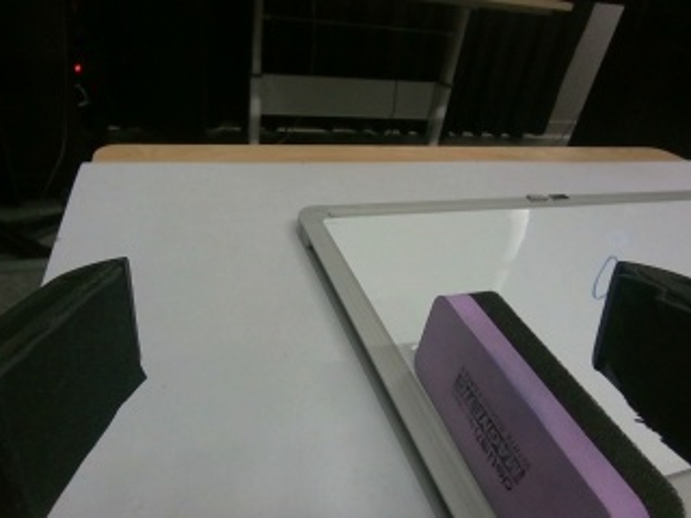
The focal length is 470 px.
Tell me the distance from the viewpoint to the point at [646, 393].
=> 8.3 centimeters
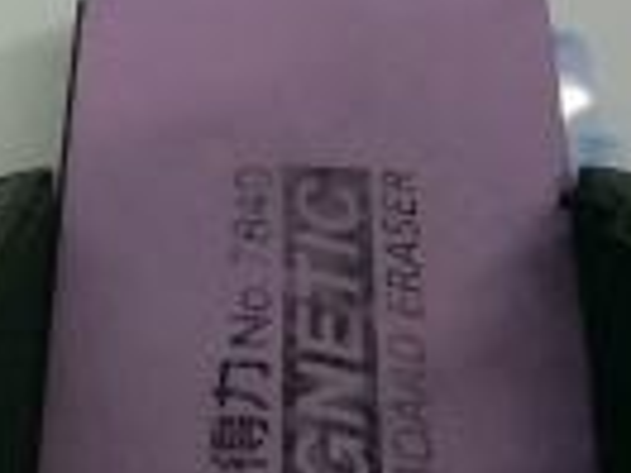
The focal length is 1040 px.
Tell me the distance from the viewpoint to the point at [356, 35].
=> 9.9 centimeters
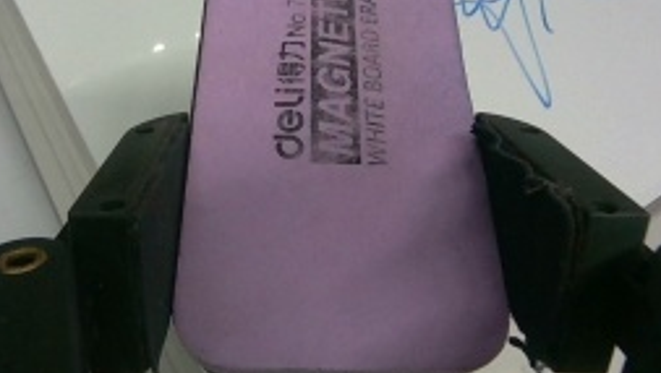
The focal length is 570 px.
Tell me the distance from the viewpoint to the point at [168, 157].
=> 8.4 centimeters
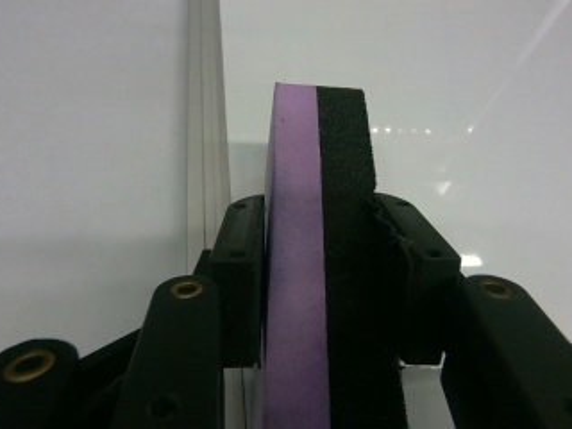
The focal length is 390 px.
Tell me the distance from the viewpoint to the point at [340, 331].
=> 7.6 centimeters
